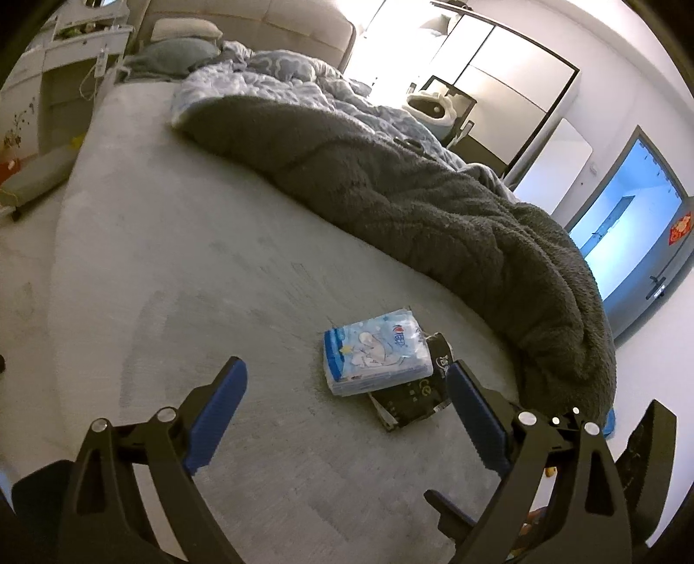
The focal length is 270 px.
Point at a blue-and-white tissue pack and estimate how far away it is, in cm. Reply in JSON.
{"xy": [377, 353], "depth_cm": 18.3}
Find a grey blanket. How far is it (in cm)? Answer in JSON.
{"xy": [502, 255], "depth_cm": 30.2}
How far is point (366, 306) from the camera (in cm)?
26.0
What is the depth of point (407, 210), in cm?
32.5
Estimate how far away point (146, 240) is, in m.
0.19
